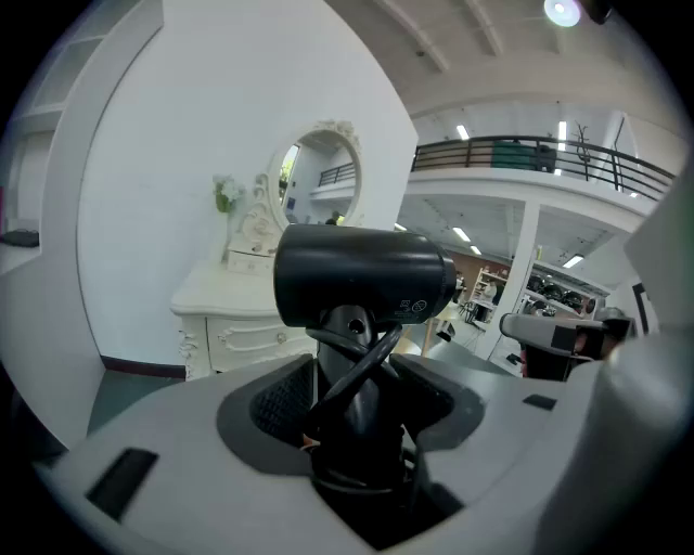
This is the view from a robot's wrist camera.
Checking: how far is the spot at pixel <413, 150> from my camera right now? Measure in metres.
1.101 metres
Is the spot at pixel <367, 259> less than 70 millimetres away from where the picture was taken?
no
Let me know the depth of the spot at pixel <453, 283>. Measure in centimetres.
11.1 centimetres
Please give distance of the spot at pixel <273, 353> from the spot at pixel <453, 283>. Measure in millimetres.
501 millimetres
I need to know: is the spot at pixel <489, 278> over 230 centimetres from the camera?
yes
